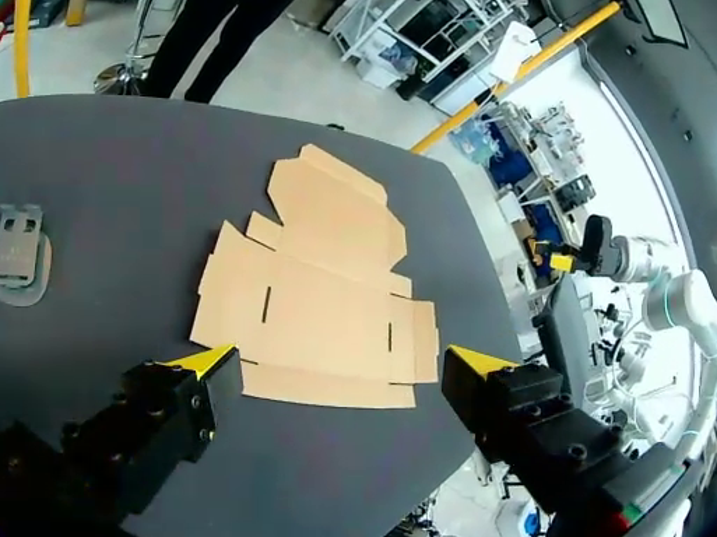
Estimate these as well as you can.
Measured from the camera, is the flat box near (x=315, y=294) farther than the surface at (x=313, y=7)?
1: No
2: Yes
1
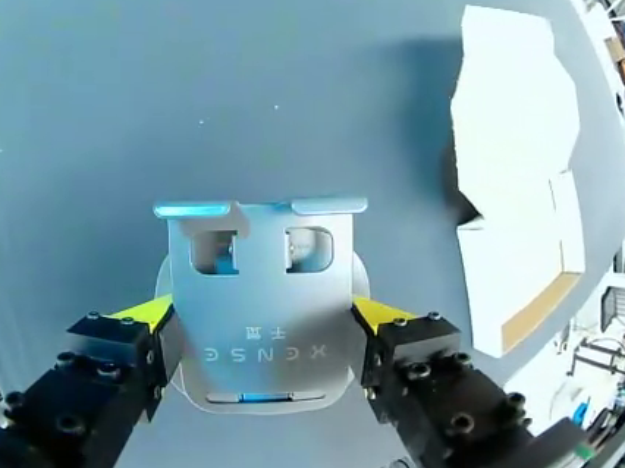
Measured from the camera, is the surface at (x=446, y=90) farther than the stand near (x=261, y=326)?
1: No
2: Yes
2
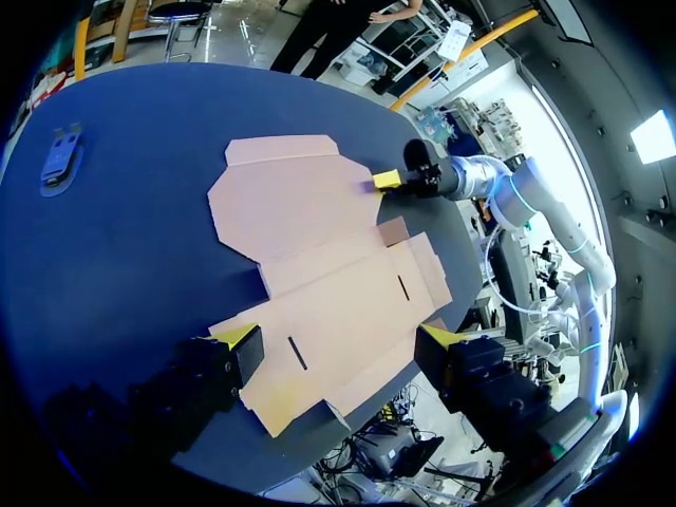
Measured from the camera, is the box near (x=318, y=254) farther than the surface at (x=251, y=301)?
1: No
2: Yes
2
